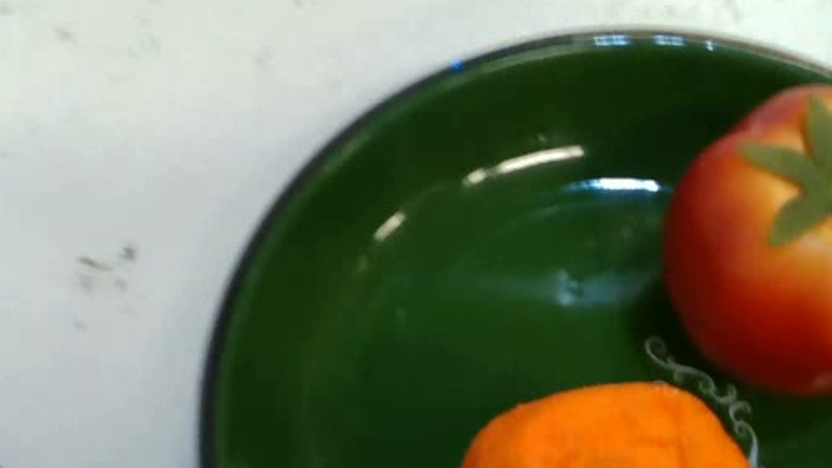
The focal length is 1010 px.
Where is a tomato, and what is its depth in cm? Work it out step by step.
Pixel: (812, 252)
Edge pixels: (811, 86), (811, 393)
Size in pixels = 393 - 86 = 307 px
Actual size ≈ 7.5 cm
Distance = focal length × actual size / size in pixels = 1010 × 7.5 / 307 = 24.7 cm
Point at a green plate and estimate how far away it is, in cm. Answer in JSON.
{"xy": [453, 269], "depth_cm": 29.6}
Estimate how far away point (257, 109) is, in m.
0.324
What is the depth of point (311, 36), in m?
0.336
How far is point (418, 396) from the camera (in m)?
0.281
